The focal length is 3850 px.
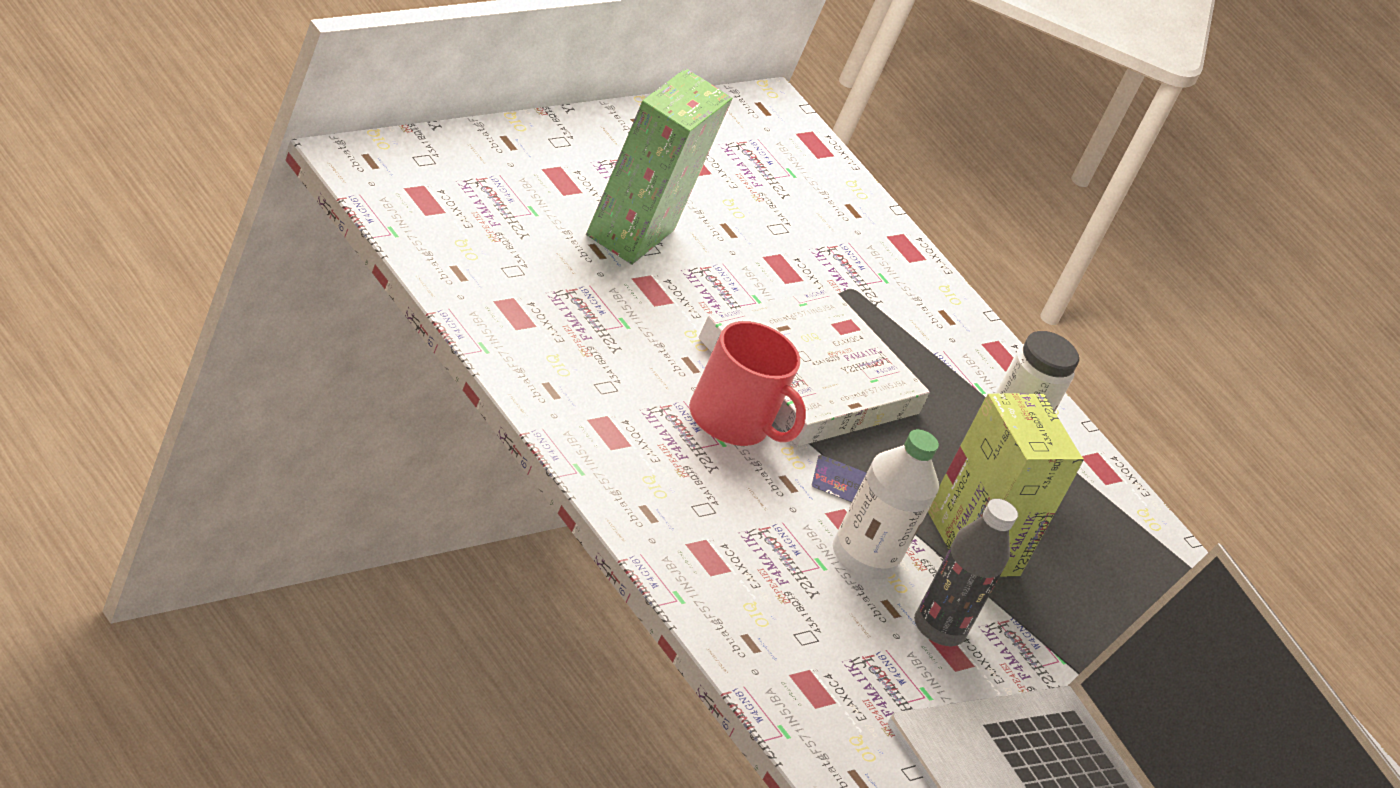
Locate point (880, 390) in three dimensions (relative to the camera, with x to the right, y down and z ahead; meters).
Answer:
(0.184, -0.004, 3.912)

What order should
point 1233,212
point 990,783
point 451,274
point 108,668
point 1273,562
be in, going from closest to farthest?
point 990,783
point 451,274
point 108,668
point 1273,562
point 1233,212

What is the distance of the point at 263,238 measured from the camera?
4.029m

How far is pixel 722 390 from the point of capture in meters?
3.783

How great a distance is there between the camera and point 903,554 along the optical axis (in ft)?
12.237

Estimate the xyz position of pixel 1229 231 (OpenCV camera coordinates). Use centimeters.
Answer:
(80.2, -24.6, 582.4)

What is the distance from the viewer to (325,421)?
431.9cm

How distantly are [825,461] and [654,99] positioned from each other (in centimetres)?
40.8

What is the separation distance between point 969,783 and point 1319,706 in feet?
1.079

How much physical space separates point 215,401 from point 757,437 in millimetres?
685

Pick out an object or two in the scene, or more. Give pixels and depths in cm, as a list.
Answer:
- mug (748, 385): 376.8 cm

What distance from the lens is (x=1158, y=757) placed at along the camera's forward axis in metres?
3.615

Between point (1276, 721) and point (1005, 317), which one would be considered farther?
point (1005, 317)

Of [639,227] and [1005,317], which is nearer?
[639,227]

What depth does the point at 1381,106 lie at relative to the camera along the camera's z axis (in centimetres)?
628.0

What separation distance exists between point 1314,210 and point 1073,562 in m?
2.223

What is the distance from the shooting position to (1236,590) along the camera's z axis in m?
3.616

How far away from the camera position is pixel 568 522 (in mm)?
3670
